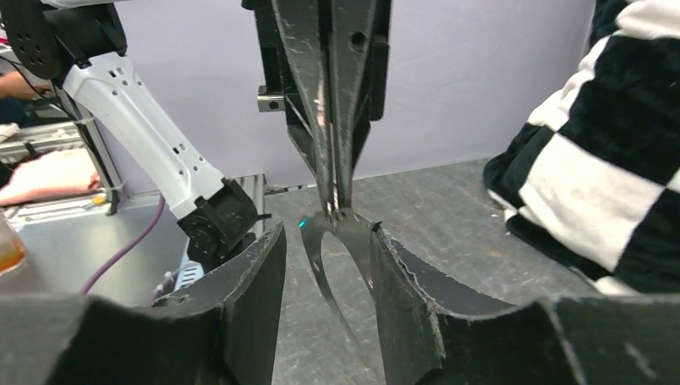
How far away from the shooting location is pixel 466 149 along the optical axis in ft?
2.788

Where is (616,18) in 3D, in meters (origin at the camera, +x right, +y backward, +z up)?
(0.373, -0.497, 0.236)

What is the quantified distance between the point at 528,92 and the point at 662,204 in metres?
0.464

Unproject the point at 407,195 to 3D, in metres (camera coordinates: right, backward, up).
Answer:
(0.125, -0.684, -0.005)

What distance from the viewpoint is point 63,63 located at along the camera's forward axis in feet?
1.206

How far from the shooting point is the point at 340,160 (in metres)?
0.171

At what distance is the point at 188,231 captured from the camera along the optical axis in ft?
1.424

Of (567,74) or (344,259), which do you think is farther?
(567,74)

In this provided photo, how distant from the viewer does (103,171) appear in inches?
27.52

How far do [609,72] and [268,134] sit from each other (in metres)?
0.566

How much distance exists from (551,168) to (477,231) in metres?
0.138

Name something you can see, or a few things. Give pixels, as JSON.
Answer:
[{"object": "hoop", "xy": [355, 237]}]

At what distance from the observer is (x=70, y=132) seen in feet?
3.407

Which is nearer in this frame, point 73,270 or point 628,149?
point 628,149

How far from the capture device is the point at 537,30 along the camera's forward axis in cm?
73.5

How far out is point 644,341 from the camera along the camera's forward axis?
0.031m

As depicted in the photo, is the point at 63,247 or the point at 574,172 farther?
the point at 63,247

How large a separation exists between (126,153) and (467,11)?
2.351 feet
